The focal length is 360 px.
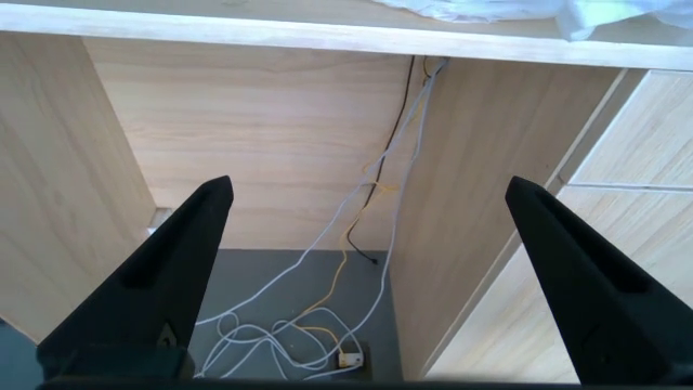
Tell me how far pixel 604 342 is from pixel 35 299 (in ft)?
2.83

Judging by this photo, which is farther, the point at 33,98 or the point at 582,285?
the point at 33,98

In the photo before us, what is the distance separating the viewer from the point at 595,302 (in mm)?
89

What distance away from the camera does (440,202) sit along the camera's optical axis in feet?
2.51

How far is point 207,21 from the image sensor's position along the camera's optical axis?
0.769ft

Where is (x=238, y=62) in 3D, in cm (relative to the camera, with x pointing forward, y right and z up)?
(79.4, -24.4, 30.8)

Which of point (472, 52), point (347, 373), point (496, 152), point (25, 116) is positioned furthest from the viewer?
point (347, 373)

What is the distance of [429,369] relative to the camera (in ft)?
2.67

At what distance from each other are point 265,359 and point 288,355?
6.5 cm

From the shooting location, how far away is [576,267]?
0.312 ft

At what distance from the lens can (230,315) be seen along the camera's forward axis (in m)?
1.13

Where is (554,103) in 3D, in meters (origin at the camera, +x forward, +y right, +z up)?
(0.407, 0.223, 0.111)

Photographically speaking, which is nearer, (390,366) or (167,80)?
(167,80)

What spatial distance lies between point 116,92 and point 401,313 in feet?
3.04

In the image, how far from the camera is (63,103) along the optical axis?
2.314 feet

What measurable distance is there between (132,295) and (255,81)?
2.694 feet

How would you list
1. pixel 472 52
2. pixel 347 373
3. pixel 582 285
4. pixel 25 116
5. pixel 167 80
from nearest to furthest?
pixel 582 285 → pixel 472 52 → pixel 25 116 → pixel 167 80 → pixel 347 373

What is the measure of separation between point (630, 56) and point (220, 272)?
1.19 meters

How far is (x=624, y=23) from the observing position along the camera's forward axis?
0.894ft

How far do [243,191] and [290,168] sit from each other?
171 millimetres

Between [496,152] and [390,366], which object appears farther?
[390,366]

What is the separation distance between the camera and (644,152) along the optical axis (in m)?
0.35

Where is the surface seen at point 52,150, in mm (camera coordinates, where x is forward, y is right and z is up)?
(682, -556, 103)
